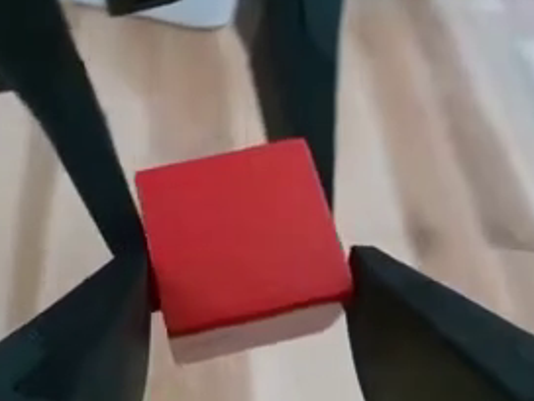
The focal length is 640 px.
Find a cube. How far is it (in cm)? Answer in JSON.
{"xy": [240, 234], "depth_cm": 10.4}
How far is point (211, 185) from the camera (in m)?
0.109
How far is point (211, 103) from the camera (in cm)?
36.0
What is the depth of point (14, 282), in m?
0.270
